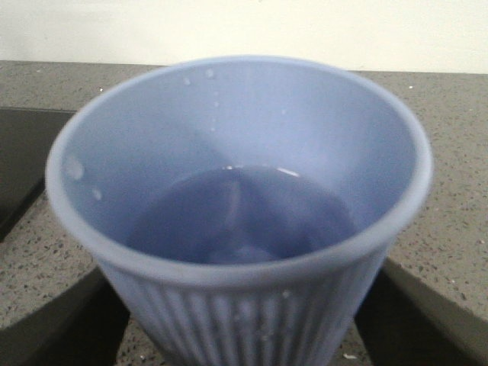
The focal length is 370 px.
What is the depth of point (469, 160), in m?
0.251
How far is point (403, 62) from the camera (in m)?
0.341
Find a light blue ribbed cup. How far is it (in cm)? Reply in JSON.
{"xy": [314, 120], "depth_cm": 10.8}
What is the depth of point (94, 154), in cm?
9.1
